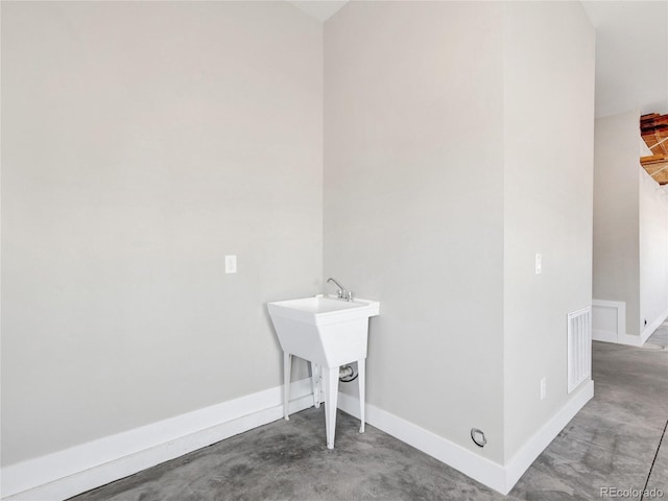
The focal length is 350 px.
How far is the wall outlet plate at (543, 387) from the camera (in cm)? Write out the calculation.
Endpoints: (543, 378), (543, 399)
True size ≈ 12.6 cm
Size in pixels = 399 − 378 = 21 px
Depth = focal length × true size ÷ size in pixels = 350 × 12.6 ÷ 21 = 210.0 cm
